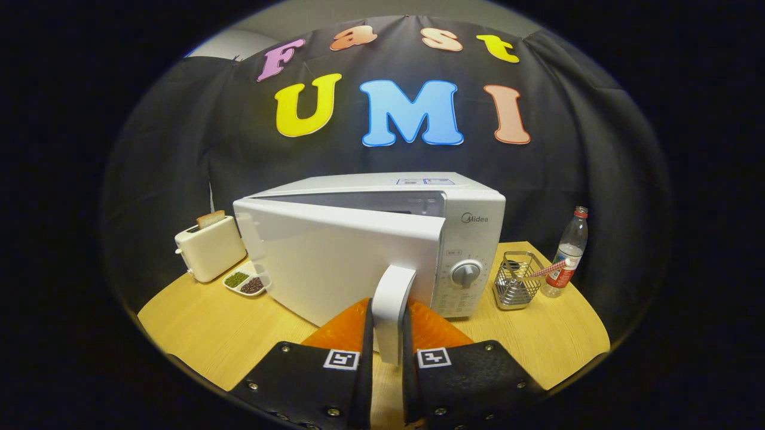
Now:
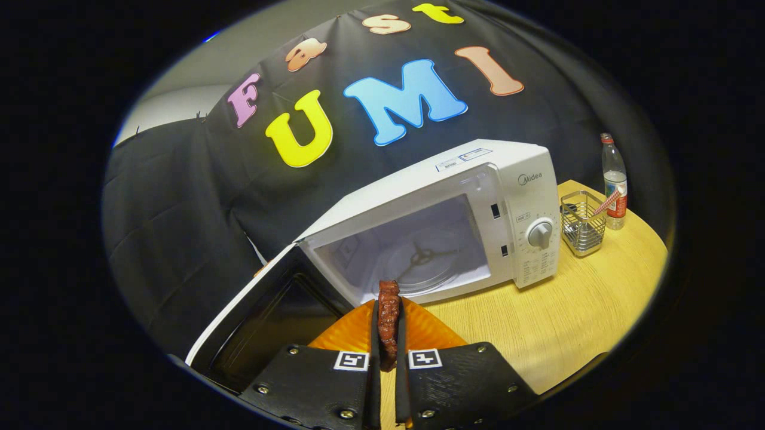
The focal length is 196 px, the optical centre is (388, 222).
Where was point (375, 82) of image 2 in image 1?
[393, 86]
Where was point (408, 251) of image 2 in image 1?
hidden
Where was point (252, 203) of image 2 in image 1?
[227, 155]
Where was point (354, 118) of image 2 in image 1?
[356, 111]
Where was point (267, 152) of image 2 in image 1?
[266, 112]
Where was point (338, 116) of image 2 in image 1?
[344, 104]
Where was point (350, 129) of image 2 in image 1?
[347, 120]
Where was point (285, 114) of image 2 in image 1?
[301, 85]
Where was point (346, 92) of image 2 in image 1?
[363, 86]
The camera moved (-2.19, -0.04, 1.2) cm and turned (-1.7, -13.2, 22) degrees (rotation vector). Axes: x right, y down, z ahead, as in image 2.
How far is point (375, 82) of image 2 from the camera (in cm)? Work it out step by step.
In image 1: (393, 86)
Lens distortion: too large to triangulate
Estimated depth ≈ 49.6 cm
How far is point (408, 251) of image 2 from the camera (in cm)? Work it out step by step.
In image 1: hidden, so can't triangulate
Estimated depth ≈ 46.9 cm
